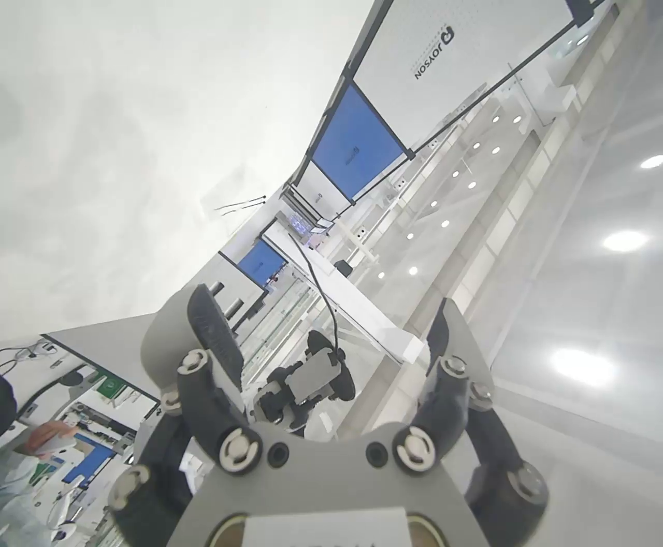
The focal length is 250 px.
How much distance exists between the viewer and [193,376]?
0.246ft

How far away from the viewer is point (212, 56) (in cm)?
17.1

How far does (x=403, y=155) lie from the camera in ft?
7.51

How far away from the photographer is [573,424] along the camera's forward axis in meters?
2.33

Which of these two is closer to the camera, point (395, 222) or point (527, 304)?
point (527, 304)

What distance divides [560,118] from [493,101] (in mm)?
1189

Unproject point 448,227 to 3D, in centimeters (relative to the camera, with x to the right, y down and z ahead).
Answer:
(227.6, -117.4, 440.3)

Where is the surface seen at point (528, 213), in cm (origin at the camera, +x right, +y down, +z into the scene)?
(331.9, -126.5, 383.4)

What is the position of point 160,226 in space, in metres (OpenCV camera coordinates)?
(-0.218, -0.082, 0.302)

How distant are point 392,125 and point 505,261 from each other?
9.636 feet

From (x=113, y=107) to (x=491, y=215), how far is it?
5.23 meters

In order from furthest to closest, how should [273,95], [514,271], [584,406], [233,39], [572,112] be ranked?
1. [572,112]
2. [514,271]
3. [584,406]
4. [273,95]
5. [233,39]

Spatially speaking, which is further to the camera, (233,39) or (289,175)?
(289,175)

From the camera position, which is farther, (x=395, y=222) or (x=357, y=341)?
(x=395, y=222)

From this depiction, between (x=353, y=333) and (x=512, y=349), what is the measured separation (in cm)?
242.0

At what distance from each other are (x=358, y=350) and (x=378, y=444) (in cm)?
435.1

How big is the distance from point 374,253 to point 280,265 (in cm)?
215.1

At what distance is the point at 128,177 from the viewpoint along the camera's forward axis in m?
0.19

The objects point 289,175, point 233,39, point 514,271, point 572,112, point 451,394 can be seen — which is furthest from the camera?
point 572,112

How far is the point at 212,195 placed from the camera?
0.37 meters

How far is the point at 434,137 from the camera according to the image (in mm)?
2029

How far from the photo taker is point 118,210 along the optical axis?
21.2 centimetres

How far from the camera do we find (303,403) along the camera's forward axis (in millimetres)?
182
